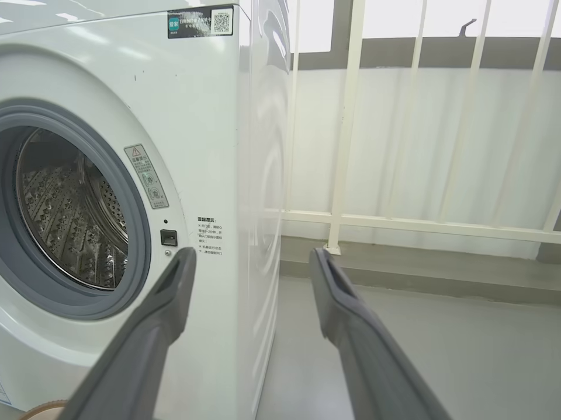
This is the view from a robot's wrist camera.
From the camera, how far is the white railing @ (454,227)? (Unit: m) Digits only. 1.187
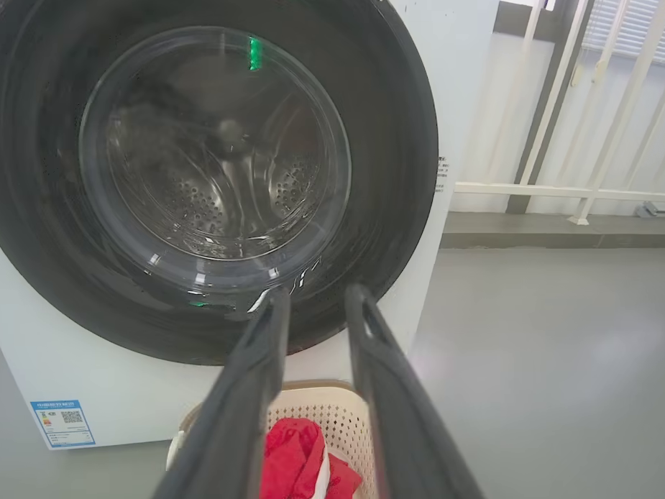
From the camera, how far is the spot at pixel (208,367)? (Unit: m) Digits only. 0.502
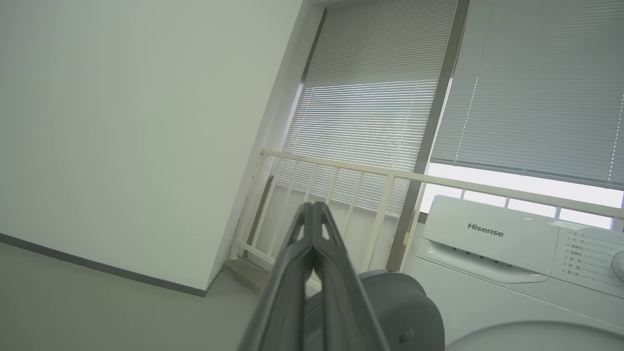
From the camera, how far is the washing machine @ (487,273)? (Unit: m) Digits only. 0.364
